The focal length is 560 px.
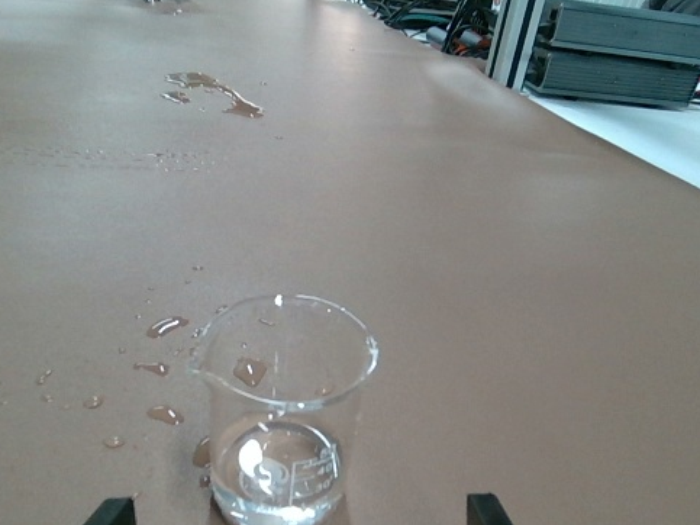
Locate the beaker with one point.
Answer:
[283,435]

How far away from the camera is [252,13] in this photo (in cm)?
113.9

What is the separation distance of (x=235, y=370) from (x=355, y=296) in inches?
3.28

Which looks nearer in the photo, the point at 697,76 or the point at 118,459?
the point at 118,459

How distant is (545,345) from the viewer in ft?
0.91

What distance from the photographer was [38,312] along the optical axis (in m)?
0.25

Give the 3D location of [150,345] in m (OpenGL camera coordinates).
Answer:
(-0.087, -0.036, -0.241)

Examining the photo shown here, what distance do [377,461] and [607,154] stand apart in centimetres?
48.0

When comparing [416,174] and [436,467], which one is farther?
[416,174]

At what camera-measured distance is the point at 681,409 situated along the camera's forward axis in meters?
0.25

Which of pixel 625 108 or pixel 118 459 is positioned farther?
pixel 625 108

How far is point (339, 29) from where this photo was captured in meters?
1.10

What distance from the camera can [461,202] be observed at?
1.377 ft

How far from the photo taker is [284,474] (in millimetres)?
183

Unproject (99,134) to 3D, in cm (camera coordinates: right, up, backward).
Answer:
(-20.3, 10.3, -45.6)

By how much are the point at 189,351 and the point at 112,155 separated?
23.9cm

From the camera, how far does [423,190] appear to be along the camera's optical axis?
431 mm

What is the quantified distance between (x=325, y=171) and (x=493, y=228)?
13.7cm
